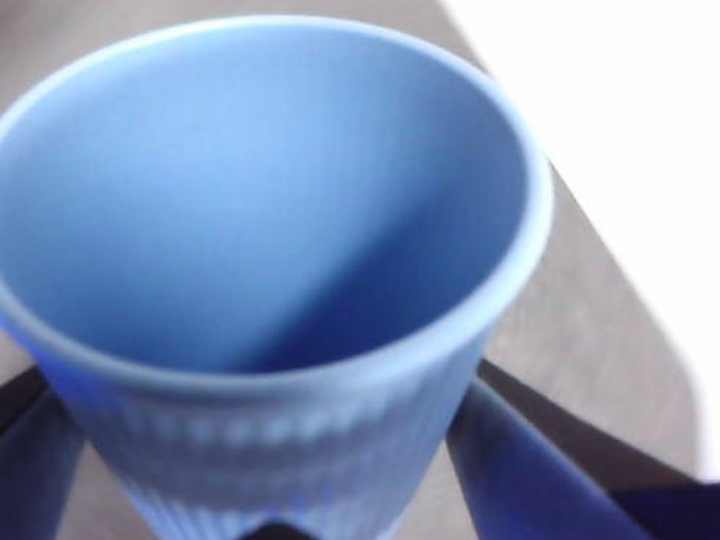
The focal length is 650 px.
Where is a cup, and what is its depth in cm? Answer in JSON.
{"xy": [256, 273], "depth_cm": 13.9}
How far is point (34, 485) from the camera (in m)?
0.098
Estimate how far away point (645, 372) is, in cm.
69.9
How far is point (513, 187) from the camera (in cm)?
8.4
